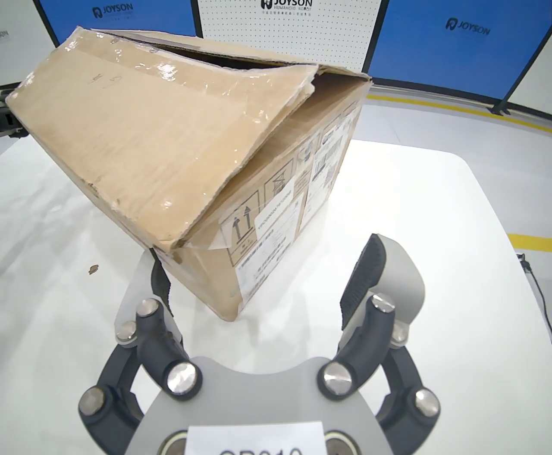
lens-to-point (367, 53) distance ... 1.79 metres.
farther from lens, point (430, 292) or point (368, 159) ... Point (368, 159).
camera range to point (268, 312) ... 0.24 metres.
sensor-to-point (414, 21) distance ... 1.54 metres.
